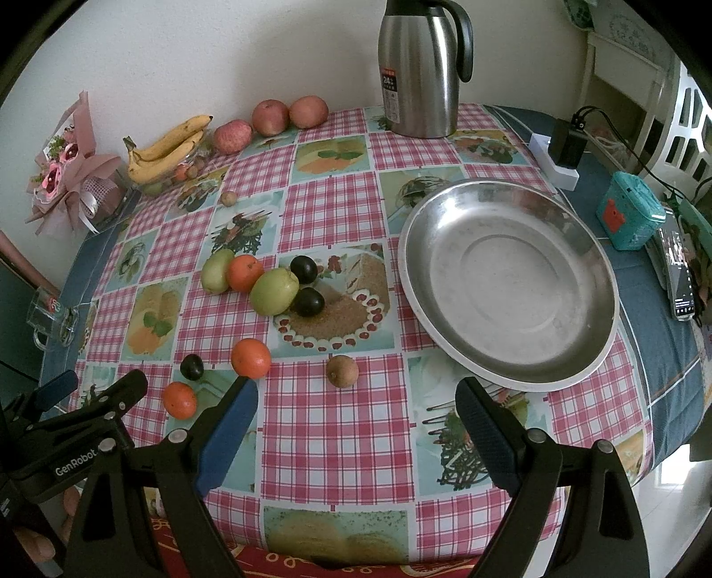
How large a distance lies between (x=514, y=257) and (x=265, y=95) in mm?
545

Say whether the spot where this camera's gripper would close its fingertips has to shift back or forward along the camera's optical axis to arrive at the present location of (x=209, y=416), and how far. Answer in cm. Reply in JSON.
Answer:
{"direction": "back", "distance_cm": 5.1}

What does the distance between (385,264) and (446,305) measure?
0.243 ft

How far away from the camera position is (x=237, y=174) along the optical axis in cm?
40.0

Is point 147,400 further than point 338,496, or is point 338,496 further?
point 147,400

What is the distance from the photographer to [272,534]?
159mm

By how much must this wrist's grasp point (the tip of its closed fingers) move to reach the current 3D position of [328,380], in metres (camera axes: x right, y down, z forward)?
(-0.024, 0.028, 0.098)

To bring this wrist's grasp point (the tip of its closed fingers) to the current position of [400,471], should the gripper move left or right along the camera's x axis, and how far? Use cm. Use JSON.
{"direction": "right", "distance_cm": 3.4}

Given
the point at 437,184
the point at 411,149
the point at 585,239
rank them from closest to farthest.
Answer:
1. the point at 585,239
2. the point at 437,184
3. the point at 411,149

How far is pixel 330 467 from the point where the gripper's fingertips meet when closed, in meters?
0.110

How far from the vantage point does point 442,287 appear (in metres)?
0.249

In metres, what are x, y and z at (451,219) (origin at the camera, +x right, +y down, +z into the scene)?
(0.107, -0.095, 0.277)

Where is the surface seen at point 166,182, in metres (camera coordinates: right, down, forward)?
(-0.397, -0.261, 0.431)

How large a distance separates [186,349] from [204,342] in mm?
28

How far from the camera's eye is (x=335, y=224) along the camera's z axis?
0.307 meters

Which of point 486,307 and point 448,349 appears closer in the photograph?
point 448,349

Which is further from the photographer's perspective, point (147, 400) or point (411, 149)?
point (411, 149)

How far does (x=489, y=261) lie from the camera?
25.6 cm

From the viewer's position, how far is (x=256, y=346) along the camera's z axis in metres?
0.222

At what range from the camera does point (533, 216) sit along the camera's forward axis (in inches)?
10.26

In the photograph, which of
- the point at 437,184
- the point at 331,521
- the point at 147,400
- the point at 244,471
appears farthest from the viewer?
the point at 437,184

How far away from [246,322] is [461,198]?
0.882 ft

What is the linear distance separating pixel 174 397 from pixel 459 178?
0.416 metres

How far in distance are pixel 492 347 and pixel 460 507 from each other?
0.138 meters

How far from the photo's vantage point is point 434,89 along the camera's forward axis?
11.73 inches

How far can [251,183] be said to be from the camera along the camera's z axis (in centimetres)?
37.7

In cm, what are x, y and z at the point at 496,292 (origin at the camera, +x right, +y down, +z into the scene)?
(13.8, -1.2, 24.0)
